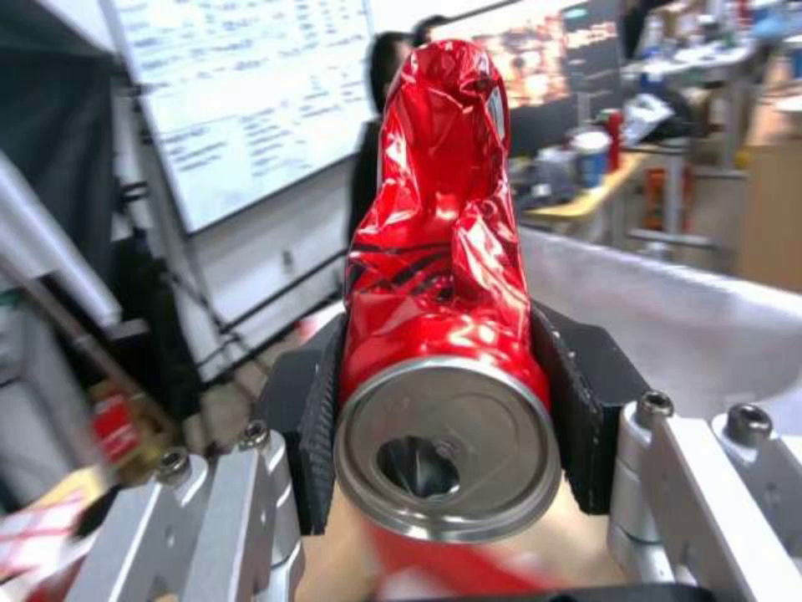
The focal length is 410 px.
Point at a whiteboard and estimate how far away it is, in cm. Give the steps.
Pixel: (255, 97)
Endpoints: (147, 116), (370, 34)
Apparent size = √((370 - 147)² + (116 - 34)²) = 238 px
Real size ≈ 143.5 cm
Depth = focal length · real size / apparent size = 410 · 143.5 / 238 = 247.2 cm
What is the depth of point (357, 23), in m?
2.639
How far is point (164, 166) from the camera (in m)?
2.016
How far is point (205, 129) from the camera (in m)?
2.115
